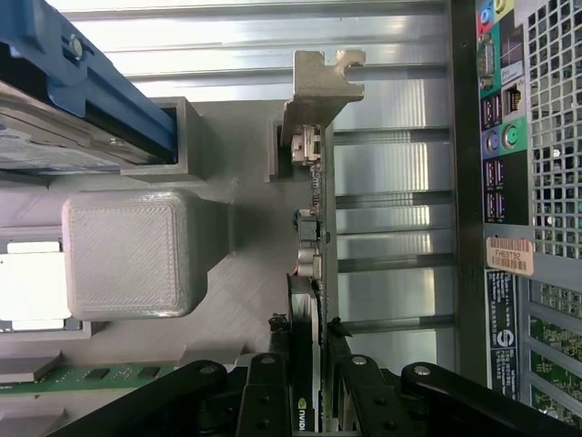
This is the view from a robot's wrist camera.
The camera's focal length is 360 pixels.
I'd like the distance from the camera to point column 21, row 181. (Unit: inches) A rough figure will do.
About 7 inches from the camera.
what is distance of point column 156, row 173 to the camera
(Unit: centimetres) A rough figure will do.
18 centimetres or so.
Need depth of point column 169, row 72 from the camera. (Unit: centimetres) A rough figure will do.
Its depth is about 22 centimetres.
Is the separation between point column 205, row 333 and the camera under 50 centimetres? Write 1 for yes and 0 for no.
1
